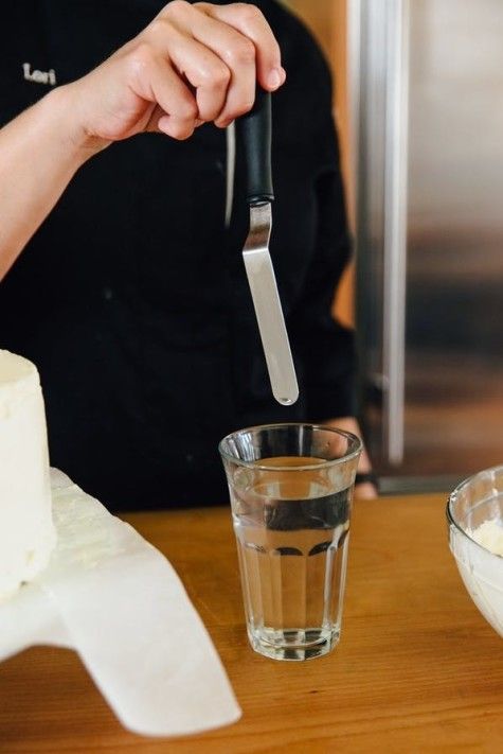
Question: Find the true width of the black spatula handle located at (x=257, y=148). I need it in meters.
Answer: 0.020 meters.

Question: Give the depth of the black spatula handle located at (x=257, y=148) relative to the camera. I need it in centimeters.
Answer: 89.7 centimeters.

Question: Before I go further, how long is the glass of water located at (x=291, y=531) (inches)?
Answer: 5.7 inches.

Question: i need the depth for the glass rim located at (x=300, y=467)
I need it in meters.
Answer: 0.868 meters.

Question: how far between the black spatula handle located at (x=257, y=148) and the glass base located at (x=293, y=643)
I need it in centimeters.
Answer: 30.7 centimeters.

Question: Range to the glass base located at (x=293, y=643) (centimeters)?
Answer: 87.4 centimeters.

